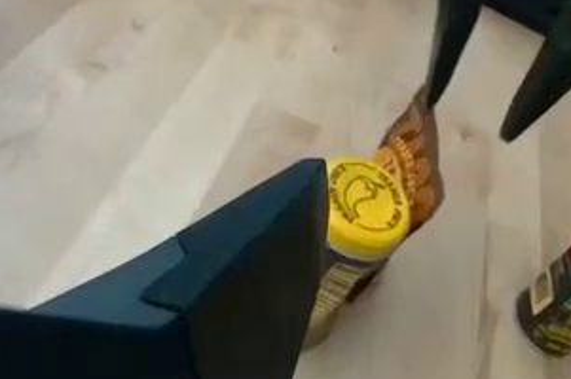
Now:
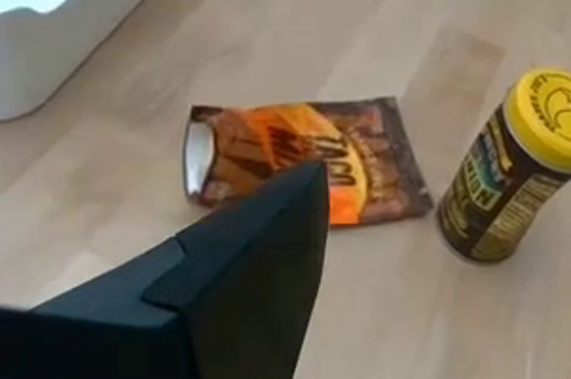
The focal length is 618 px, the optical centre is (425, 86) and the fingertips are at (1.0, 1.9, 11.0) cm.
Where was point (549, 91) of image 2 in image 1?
[348, 181]
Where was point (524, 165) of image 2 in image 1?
[326, 255]
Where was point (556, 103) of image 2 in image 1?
[355, 191]
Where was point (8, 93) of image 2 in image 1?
out of view
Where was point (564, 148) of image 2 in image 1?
[362, 238]
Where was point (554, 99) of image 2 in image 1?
[353, 188]
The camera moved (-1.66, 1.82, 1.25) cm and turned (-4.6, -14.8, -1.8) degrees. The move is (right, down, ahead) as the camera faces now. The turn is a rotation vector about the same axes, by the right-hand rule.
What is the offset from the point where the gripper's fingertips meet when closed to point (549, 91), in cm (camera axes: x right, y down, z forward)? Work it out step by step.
Same point in image 1: (348, 181)
Lens distortion: small
Without the rotation = (348, 181) rotated by (4.6, 14.8, 1.8) degrees = (506, 131)
Shift in x = 506 - 549 = -43 px
Pixels from centre = 506 - 425 = 81 px
Depth = (focal length · move right - pixels from centre · move ahead) / shift = (618 · (-1.66) - 81 · 1.25) / (-43) = (-1025.88 - 101.25) / (-43) = -1127.13 / (-43) = 26.2 cm
Right of the camera = (x - centre x) · depth / focal length = (549 - 425) · 26.2 / 618 = 5.3 cm
Down from the camera = (y - centre y) · depth / focal length = (91 - 86) · 26.2 / 618 = 0.2 cm
Offset = (right, down, depth) - fingertips = (5.3, 0.2, 26.2) - (1.0, 1.9, 11.0) = (4.3, -1.7, 15.2) cm
Between the fingers? no
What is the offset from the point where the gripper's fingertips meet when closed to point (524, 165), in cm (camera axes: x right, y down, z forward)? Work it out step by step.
Same point in image 1: (326, 255)
Lens distortion: small
Without the rotation = (326, 255) rotated by (4.6, 14.8, 1.8) degrees = (483, 201)
Shift in x = 483 - 524 = -41 px
Pixels from centre = 483 - 425 = 58 px
Depth = (focal length · move right - pixels from centre · move ahead) / shift = (618 · (-1.66) - 58 · 1.25) / (-41) = (-1025.88 - 72.5) / (-41) = -1098.38 / (-41) = 26.8 cm
Right of the camera = (x - centre x) · depth / focal length = (524 - 425) · 26.8 / 618 = 4.3 cm
Down from the camera = (y - centre y) · depth / focal length = (165 - 86) · 26.8 / 618 = 3.4 cm
Offset = (right, down, depth) - fingertips = (4.3, 3.4, 26.8) - (1.0, 1.9, 11.0) = (3.3, 1.5, 15.8) cm
Between the fingers? no
